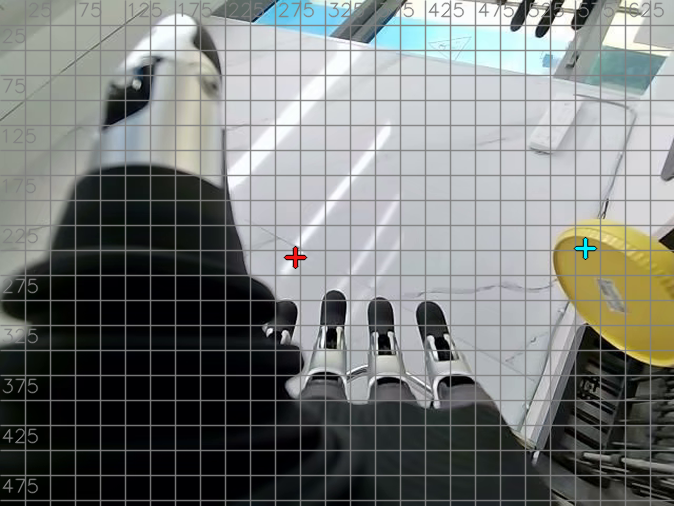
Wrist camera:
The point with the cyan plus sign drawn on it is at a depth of 15.7 in.
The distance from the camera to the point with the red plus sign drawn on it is 34.0 in.
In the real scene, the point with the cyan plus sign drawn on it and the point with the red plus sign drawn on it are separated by 24.2 in, point to point.
